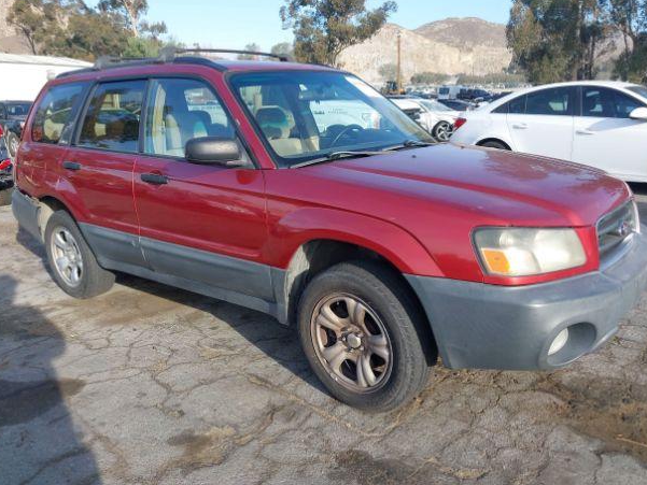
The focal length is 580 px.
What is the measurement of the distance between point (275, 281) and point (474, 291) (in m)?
1.19

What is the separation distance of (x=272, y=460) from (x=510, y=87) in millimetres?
58454

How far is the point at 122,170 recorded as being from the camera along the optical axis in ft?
13.1

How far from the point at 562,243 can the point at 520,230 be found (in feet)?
0.72

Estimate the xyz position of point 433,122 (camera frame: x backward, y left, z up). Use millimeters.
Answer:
(-17986, -3384, 3715)

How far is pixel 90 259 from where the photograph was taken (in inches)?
185

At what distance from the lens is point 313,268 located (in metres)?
3.22

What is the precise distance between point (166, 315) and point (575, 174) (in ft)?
9.98

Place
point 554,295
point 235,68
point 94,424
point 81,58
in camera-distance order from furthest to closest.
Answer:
point 81,58
point 235,68
point 94,424
point 554,295

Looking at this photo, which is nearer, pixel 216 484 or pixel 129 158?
pixel 216 484

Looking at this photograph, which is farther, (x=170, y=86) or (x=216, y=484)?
(x=170, y=86)

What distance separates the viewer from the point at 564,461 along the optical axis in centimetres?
256

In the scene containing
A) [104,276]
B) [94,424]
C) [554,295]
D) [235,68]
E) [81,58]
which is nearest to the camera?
[554,295]

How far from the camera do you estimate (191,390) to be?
3343mm

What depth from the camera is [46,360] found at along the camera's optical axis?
3821 millimetres

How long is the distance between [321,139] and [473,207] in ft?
4.14

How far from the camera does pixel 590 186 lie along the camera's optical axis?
301 centimetres

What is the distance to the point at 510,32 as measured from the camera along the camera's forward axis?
118 feet

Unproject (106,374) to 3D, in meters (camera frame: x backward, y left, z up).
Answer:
(-3.60, 1.33, -0.81)

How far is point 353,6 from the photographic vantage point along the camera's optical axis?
33769 millimetres

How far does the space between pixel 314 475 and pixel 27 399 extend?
1.81m

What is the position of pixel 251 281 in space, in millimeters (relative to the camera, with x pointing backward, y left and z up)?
(-3393, 418, -225)

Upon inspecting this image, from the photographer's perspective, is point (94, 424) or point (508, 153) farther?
point (508, 153)
